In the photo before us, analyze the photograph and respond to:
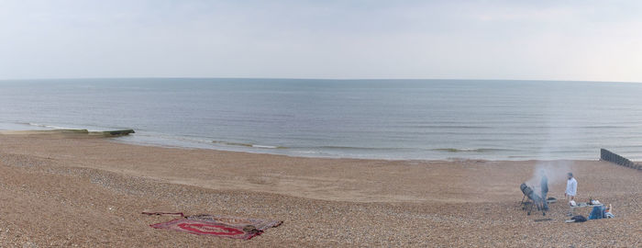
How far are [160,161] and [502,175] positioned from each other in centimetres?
2088

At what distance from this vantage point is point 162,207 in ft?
52.2

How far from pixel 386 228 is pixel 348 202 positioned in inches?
173

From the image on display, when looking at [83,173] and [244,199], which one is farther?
[83,173]

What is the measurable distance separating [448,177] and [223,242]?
17.3 m

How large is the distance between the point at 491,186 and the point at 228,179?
1334cm

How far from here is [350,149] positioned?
40.2m

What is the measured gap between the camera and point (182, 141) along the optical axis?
4412 cm

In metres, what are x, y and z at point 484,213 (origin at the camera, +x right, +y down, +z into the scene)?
(5.86, 3.20, 16.84)

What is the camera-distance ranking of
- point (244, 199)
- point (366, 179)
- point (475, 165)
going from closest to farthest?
point (244, 199) < point (366, 179) < point (475, 165)

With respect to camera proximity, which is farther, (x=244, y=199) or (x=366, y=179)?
(x=366, y=179)

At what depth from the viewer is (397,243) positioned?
12.1 meters

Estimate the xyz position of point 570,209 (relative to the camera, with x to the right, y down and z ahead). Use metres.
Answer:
(8.97, 3.09, 16.95)

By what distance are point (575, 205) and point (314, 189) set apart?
10980 millimetres

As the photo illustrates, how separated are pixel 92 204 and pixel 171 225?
3.81 meters

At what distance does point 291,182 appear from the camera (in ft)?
79.3

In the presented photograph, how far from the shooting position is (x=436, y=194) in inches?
846

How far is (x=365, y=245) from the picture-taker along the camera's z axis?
12039 millimetres

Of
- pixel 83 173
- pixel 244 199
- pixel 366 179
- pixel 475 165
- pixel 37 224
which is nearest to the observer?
pixel 37 224

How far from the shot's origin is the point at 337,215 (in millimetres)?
15656

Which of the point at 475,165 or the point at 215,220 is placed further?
the point at 475,165

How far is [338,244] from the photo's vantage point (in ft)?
39.5

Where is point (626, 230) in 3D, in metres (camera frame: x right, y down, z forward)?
(8.19, 2.84, 12.61)
